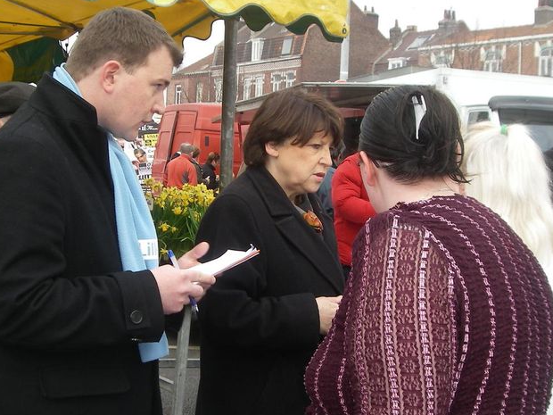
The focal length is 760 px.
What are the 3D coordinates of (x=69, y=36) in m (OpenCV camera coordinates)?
(-1.51, -1.25, 5.50)

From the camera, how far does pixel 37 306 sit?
1622mm

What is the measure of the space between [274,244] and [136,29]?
0.93 metres

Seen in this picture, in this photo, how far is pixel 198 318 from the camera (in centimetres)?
253

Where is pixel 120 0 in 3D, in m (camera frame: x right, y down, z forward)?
(-0.93, -1.23, 4.51)

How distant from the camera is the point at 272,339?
7.75 feet

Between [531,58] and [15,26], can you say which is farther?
[531,58]

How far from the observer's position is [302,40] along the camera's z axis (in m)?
49.7

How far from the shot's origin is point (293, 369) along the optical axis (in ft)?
8.10

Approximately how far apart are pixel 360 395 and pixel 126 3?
3722 mm

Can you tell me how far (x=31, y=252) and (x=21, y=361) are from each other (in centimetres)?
28

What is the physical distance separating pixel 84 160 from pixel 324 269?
1034mm

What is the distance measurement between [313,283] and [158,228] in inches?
94.9

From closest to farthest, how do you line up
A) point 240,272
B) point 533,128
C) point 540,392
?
point 540,392 < point 240,272 < point 533,128

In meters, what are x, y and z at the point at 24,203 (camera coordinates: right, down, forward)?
(-0.56, -0.01, 1.66)

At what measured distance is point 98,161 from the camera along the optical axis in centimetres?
189

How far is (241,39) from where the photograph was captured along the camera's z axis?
57922 millimetres

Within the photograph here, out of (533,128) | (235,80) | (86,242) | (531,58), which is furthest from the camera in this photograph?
(531,58)

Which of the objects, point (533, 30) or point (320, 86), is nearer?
point (320, 86)

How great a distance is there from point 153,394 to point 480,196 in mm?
1079

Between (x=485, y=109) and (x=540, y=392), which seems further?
(x=485, y=109)

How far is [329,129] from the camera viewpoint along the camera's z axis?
2725 mm

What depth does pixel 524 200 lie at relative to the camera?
2.19 m
